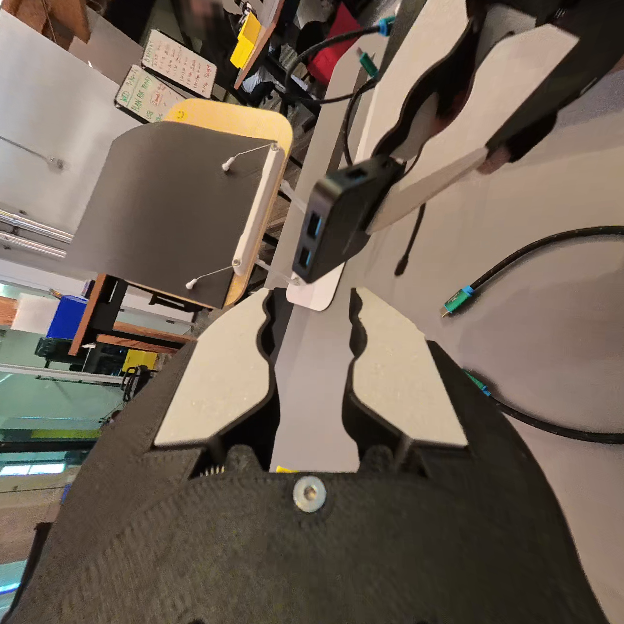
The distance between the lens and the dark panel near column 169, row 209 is 44.1 cm.
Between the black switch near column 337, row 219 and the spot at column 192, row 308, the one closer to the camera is the black switch near column 337, row 219.
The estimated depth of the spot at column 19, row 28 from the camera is 301.4 cm.
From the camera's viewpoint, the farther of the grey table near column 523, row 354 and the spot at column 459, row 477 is the grey table near column 523, row 354.
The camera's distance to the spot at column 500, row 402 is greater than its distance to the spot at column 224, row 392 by 17.0 cm.
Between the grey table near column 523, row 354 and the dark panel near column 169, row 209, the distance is 52.3 cm.
